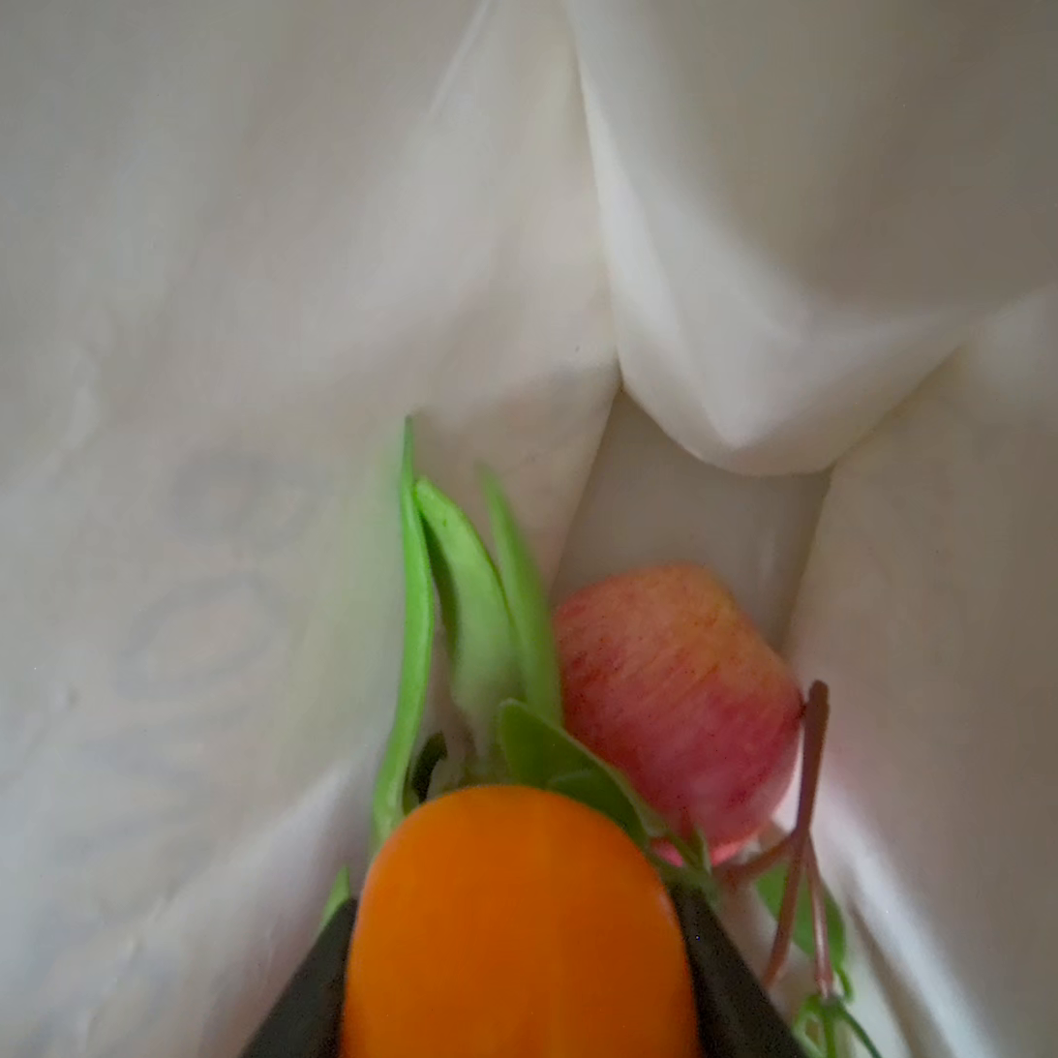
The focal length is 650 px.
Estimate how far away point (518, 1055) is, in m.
0.068
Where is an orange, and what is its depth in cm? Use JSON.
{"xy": [522, 1026], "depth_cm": 6.9}
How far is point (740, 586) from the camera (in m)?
0.172
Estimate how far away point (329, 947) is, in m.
0.082
